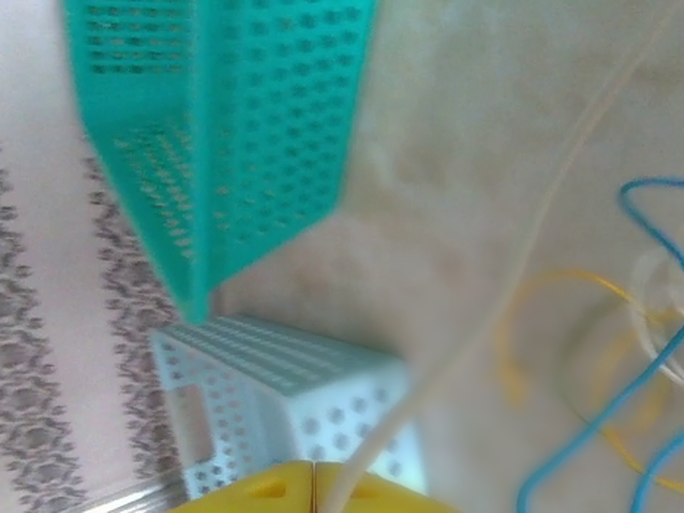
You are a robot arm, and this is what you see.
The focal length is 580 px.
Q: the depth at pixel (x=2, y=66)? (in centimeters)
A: 41.7 cm.
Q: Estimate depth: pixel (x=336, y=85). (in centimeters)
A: 28.6 cm.
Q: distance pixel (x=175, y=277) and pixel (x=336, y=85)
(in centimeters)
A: 13.8 cm.
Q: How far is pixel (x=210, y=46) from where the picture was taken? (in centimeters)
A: 21.0 cm.
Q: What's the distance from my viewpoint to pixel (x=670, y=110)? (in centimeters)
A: 18.0 cm.
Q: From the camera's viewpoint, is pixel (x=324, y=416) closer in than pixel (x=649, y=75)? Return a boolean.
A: False
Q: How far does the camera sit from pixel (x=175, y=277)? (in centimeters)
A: 32.5 cm.
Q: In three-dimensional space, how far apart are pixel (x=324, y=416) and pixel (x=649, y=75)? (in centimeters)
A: 20.3 cm.
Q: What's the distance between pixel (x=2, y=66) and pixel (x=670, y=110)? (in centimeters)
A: 43.4 cm.
